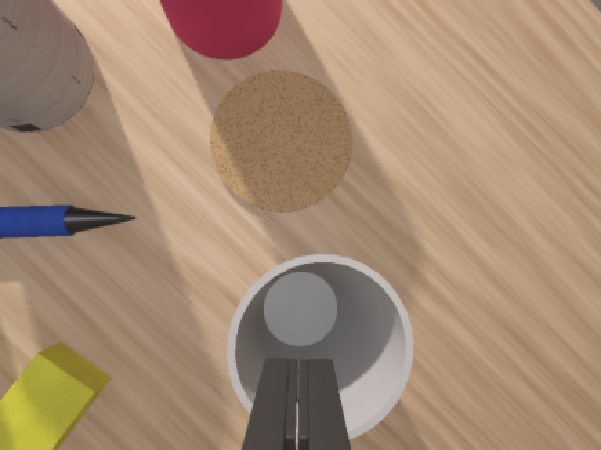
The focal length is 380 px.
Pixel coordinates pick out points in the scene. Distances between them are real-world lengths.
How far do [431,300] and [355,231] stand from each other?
65mm

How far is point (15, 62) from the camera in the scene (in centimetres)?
16.3

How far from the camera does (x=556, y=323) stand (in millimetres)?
248

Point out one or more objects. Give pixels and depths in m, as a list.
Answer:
- cup (326,330): 0.230 m
- can (11,47): 0.157 m
- marker (35,221): 0.203 m
- coaster (281,141): 0.231 m
- block (35,416): 0.195 m

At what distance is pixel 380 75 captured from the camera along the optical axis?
0.243 meters

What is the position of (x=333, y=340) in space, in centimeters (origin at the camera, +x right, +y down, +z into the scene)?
(1.9, 6.5, 21.8)

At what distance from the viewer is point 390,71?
244mm

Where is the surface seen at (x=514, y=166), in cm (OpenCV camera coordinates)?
(14.0, -3.9, 25.0)

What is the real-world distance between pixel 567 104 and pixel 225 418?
297mm

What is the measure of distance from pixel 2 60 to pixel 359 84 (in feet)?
0.601

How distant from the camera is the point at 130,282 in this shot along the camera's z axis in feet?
0.734

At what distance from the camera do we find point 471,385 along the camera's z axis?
241mm

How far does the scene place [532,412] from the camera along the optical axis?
0.245 meters

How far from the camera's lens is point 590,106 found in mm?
257

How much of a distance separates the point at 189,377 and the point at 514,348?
0.666 ft
